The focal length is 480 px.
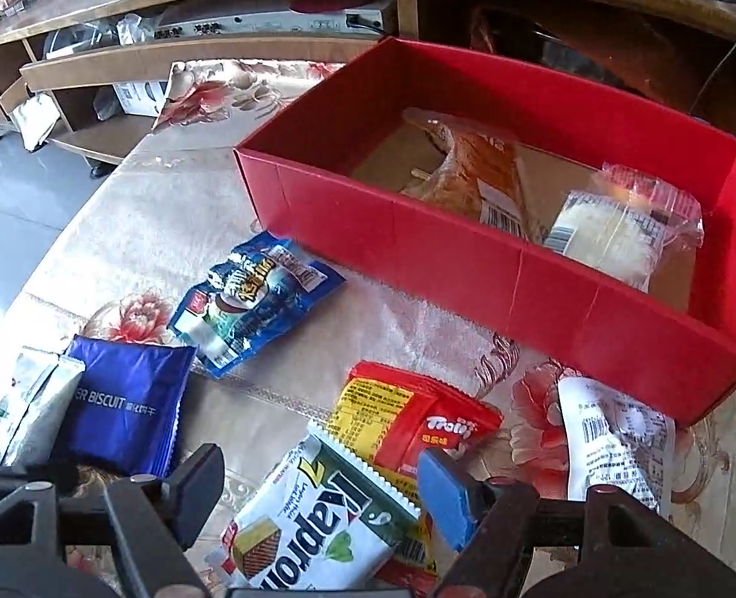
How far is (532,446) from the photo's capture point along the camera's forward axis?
21.1 cm

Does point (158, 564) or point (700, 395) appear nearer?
point (158, 564)

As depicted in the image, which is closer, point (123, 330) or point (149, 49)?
point (123, 330)

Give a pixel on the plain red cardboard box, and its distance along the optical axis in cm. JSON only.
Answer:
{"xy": [444, 244], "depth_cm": 22.0}

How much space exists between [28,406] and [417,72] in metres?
0.36

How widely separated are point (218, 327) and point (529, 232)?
0.19 metres

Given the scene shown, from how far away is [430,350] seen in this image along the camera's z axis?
248 millimetres

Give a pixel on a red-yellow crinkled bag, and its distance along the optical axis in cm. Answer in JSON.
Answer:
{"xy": [405, 412], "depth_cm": 20.7}

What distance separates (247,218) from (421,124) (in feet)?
0.45

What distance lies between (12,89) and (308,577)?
3.879ft

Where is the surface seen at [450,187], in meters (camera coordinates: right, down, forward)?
(0.047, -0.063, 0.264)

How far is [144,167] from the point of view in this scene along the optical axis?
38.2cm

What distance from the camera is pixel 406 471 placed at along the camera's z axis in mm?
184

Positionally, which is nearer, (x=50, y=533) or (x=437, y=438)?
(x=50, y=533)

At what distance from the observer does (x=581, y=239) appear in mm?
226

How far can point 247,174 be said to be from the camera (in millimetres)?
269

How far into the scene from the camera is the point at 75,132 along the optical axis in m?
0.78

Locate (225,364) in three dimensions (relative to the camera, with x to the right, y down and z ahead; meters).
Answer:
(-0.073, 0.033, 0.239)

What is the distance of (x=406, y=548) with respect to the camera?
177 millimetres
